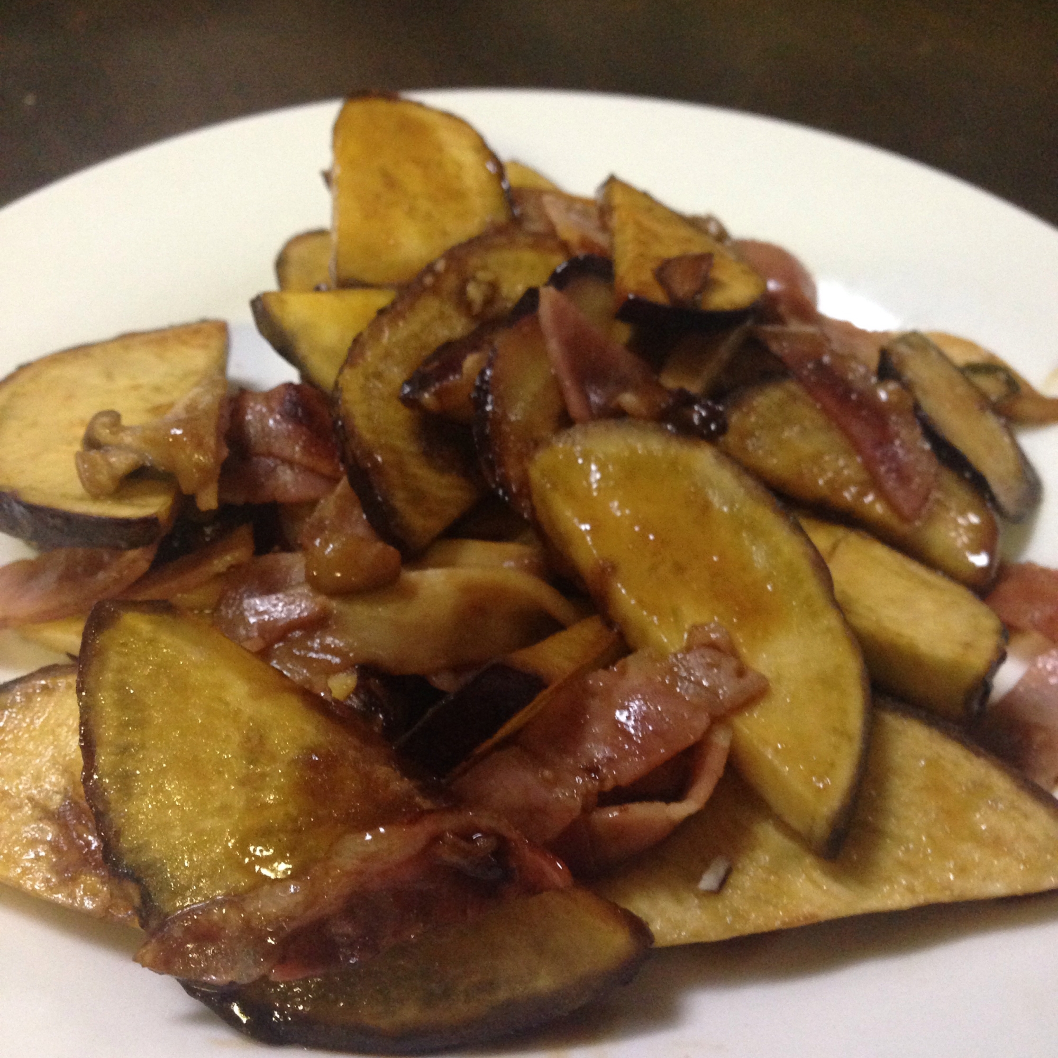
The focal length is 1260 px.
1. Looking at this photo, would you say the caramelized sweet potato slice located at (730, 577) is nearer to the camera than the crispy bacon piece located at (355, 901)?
No.
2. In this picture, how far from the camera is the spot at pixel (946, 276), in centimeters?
23.7 cm.
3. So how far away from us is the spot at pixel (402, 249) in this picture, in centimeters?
21.3 cm.
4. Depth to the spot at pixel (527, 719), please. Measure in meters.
0.165 m.
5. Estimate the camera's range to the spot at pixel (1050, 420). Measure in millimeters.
214 mm.
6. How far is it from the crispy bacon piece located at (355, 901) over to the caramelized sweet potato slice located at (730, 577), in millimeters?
63 mm.
